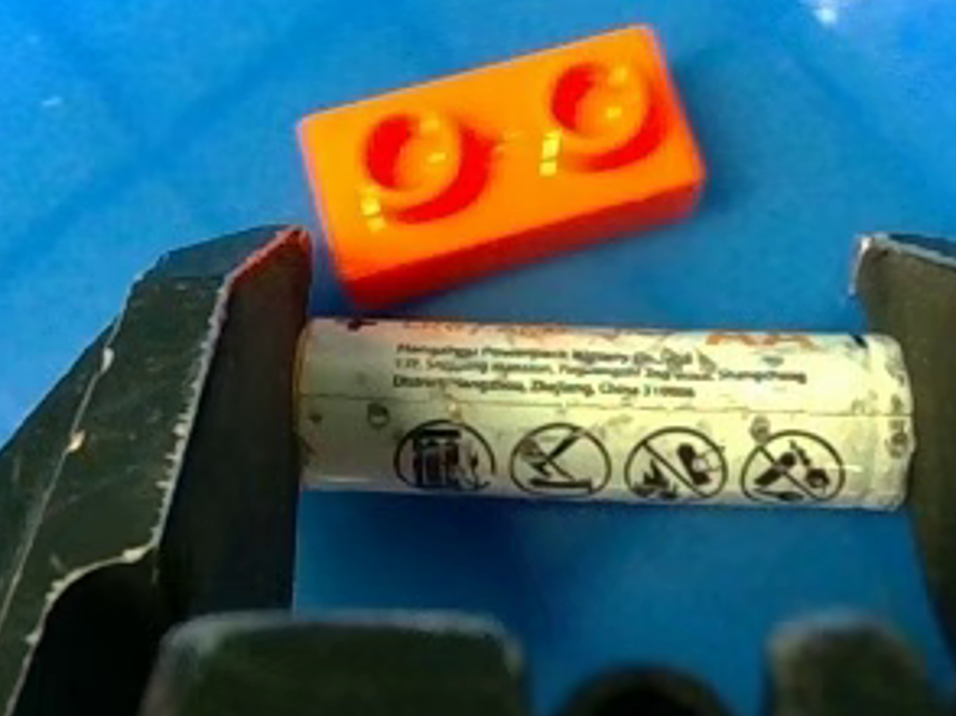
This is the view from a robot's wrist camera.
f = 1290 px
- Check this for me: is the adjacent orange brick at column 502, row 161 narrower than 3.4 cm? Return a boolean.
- True
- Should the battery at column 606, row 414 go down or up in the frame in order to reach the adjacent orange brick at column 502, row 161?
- Up.
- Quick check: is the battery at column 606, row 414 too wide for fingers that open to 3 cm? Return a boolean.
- False
